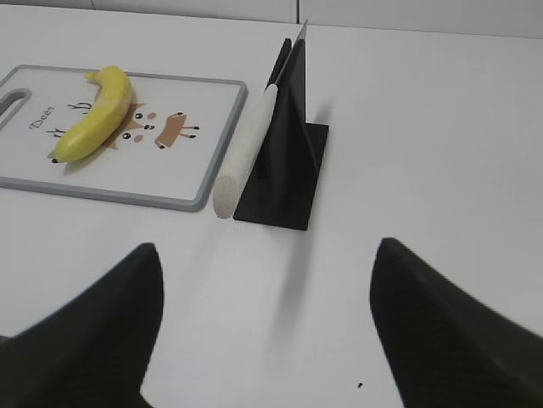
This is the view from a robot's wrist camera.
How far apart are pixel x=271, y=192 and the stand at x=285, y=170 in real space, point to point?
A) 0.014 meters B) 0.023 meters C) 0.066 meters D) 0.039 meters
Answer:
D) 0.039 meters
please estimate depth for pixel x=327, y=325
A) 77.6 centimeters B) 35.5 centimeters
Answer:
B) 35.5 centimeters
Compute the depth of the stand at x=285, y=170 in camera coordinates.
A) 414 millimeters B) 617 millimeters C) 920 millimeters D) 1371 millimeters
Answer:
A) 414 millimeters
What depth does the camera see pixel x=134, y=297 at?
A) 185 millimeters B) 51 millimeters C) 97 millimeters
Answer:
C) 97 millimeters
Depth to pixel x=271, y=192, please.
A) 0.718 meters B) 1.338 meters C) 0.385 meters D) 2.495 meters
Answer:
C) 0.385 meters
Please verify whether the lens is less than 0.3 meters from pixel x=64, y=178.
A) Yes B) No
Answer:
B) No
